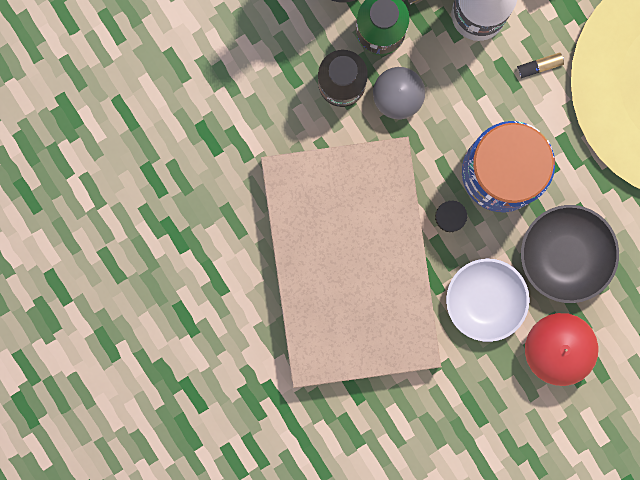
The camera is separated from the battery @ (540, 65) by 228 centimeters.
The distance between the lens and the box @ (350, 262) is 225 centimeters.
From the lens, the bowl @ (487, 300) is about 228 centimeters away.
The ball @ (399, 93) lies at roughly 224 centimeters from the camera.
